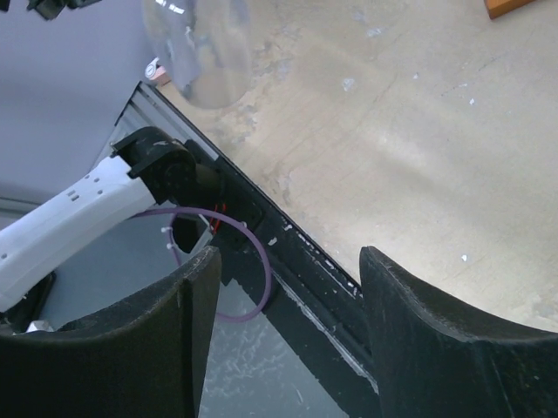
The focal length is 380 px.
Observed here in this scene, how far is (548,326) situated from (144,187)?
42.9 cm

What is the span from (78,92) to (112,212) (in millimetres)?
338

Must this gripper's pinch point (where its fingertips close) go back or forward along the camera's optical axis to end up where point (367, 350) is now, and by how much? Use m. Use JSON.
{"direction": "forward", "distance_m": 0.257}

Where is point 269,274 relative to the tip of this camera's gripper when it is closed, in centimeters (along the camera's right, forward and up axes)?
(-1.6, 32.6, -6.5)

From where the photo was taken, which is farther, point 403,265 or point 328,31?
point 328,31

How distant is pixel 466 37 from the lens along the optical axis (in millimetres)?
404

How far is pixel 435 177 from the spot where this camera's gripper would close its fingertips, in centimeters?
30.4

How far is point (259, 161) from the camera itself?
53.5cm

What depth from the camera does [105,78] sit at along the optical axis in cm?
66.5

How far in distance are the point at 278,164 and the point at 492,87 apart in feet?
0.874

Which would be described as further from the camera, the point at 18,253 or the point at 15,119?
the point at 15,119

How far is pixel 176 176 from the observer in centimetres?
45.0

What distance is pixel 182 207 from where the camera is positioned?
49.5 centimetres

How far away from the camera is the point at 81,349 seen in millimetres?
53

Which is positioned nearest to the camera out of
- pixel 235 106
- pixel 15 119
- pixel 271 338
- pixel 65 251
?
pixel 65 251

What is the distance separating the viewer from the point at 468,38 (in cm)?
40.4

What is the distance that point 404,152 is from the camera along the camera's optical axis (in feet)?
1.387

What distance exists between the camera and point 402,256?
1.334ft

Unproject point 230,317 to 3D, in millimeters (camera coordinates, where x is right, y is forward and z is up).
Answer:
(-64, 505, -145)

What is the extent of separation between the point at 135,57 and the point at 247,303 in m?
0.477

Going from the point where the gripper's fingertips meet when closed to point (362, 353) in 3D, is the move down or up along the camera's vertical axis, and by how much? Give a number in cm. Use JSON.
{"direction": "down", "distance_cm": 14.0}

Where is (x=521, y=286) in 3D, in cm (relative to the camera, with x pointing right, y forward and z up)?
(22.7, 34.2, -7.3)

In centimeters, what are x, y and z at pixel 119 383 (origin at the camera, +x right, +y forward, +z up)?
(-2.7, 6.4, -3.0)

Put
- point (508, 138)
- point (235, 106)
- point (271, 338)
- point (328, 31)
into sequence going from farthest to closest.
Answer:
point (235, 106) → point (328, 31) → point (271, 338) → point (508, 138)

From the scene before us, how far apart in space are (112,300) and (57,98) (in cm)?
34.8

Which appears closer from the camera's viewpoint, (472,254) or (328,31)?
(472,254)

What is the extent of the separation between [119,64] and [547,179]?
2.153ft
